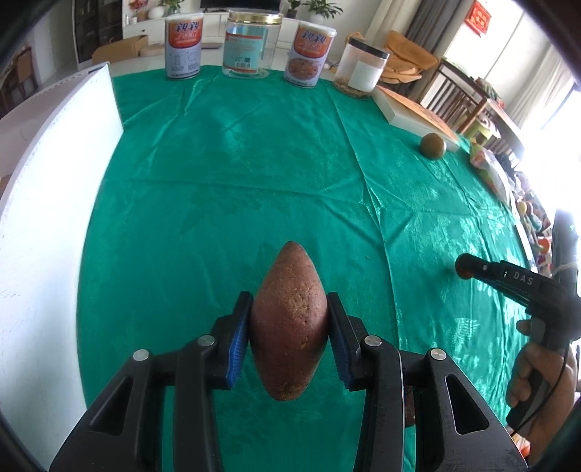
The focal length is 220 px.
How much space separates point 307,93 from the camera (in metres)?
0.319

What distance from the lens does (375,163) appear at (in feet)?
0.867

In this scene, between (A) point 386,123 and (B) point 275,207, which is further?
(A) point 386,123

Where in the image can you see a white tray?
(47,218)

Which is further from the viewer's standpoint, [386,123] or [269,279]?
[386,123]

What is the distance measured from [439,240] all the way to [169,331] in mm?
297

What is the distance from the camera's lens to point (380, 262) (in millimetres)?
197

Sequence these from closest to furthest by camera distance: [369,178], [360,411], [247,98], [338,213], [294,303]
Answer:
[294,303] → [360,411] → [338,213] → [369,178] → [247,98]

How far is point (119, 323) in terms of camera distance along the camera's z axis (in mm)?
123

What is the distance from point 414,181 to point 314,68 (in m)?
0.246

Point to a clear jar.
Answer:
(250, 47)

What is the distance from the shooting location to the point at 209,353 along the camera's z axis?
2.87 inches

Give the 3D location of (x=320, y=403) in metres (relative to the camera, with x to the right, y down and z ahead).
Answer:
(0.024, 0.119, 0.131)

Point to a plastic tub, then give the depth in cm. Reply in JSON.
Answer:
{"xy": [363, 67], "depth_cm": 30.2}

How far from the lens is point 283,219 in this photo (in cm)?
19.4

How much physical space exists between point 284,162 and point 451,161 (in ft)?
1.242

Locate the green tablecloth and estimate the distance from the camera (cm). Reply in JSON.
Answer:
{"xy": [236, 174], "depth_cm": 20.4}

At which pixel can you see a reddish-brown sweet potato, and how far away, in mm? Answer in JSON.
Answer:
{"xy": [288, 323], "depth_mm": 93}

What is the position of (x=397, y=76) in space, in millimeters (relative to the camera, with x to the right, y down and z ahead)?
(837, -1246, 1214)

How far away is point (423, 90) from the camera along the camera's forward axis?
1.609m

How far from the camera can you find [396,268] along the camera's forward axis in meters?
0.198

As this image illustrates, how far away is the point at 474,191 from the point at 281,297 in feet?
1.537
